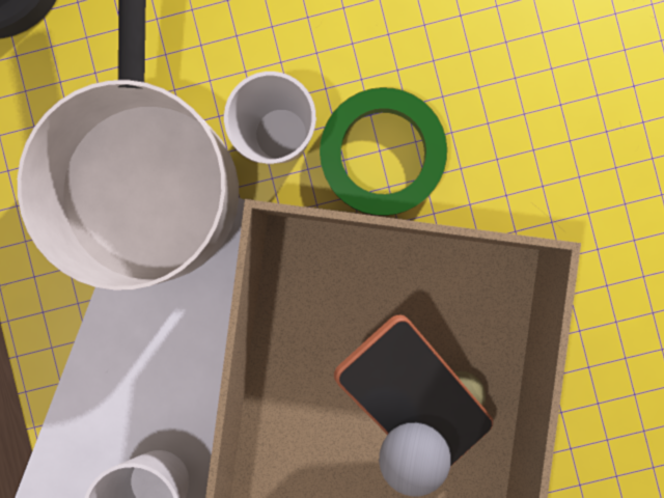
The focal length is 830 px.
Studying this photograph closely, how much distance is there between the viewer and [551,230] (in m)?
0.754

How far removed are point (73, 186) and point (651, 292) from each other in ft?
1.759

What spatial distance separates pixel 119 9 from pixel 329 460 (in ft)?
1.409

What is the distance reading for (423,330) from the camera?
2.474 feet

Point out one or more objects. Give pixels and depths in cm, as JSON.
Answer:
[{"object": "pot", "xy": [127, 177], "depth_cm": 76.2}, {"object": "phone", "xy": [412, 387], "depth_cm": 67.2}, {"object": "cup", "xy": [270, 117], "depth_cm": 75.9}]

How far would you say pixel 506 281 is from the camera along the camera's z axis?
75.2 centimetres

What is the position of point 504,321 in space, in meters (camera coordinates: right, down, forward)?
(0.156, 0.065, 0.752)

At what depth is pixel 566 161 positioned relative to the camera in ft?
2.474

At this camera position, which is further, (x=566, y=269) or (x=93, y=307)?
(x=93, y=307)

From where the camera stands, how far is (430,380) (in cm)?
67.5

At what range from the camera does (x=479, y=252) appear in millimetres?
753

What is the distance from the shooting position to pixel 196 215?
2.493ft

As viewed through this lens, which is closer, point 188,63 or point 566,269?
point 566,269

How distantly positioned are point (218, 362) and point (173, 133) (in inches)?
8.45

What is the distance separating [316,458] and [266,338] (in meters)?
0.118

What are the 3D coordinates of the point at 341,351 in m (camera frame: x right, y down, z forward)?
(0.009, 0.093, 0.756)

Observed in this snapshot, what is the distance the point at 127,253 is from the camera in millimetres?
762
